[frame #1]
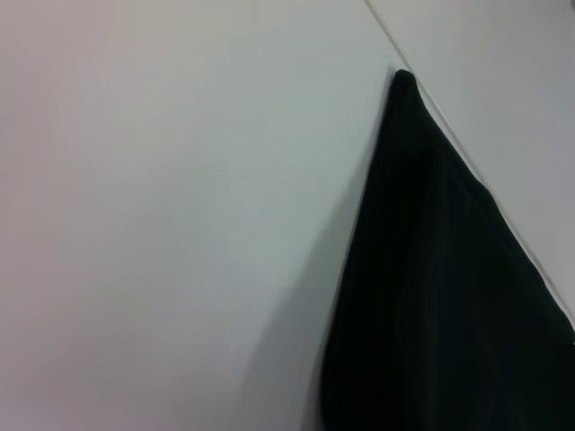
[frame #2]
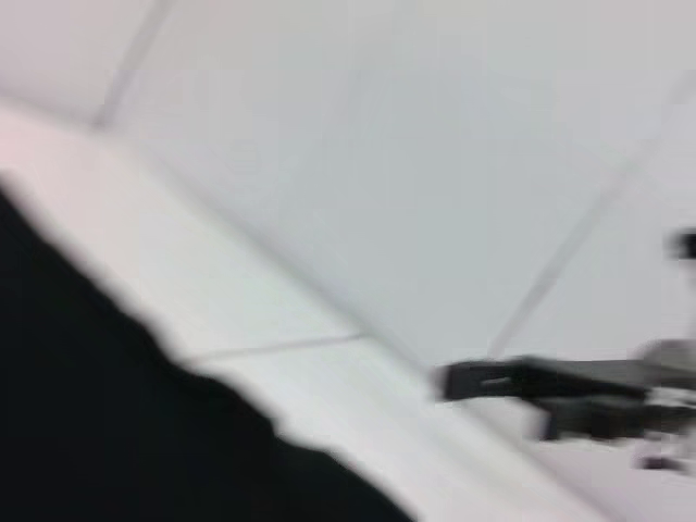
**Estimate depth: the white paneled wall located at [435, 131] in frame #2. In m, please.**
0.910 m or so.

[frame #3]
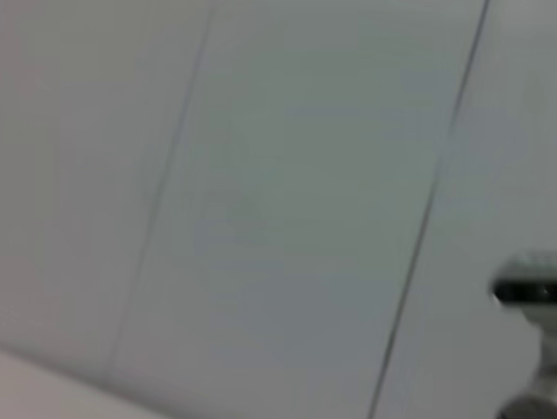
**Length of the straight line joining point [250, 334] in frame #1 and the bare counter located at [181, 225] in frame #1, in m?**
I'd say 0.043 m.

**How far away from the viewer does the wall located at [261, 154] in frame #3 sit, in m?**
Roughly 0.975 m from the viewpoint.

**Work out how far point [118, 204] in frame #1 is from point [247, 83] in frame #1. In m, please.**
Around 0.079 m.

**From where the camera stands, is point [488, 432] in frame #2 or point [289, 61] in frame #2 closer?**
Point [488, 432] in frame #2, I think.

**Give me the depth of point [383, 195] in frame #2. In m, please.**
Depth: 0.940 m.

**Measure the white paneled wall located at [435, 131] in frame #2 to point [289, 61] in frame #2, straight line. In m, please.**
Roughly 0.262 m in a straight line.

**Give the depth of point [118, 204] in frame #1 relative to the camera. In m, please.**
Roughly 0.153 m.

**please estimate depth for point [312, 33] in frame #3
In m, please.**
Somewhere near 0.970 m.

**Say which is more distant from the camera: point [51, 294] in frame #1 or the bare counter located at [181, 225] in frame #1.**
The bare counter located at [181, 225] in frame #1 is further away.

